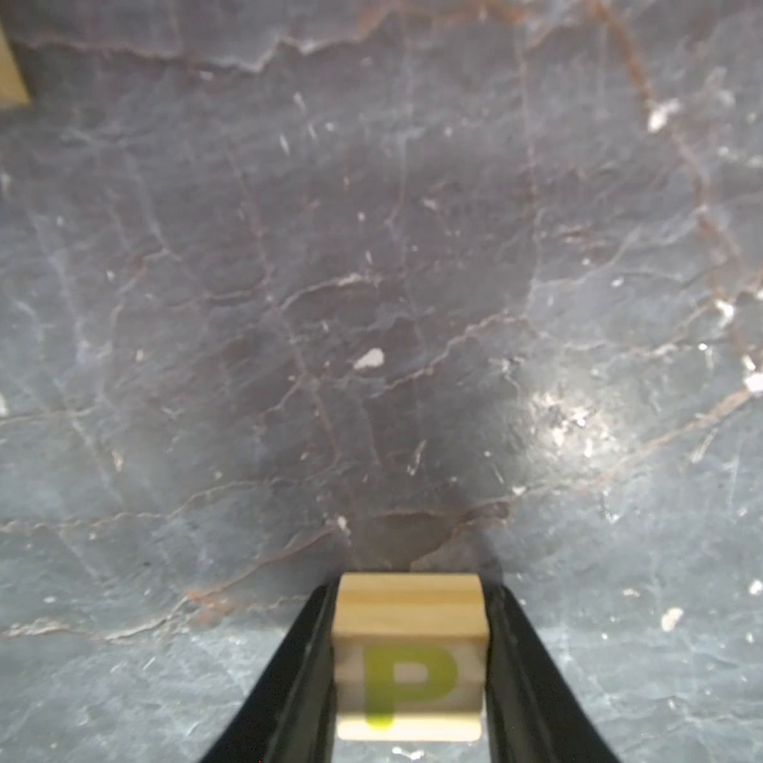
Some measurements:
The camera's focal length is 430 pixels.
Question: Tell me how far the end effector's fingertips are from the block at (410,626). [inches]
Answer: 0.6 in

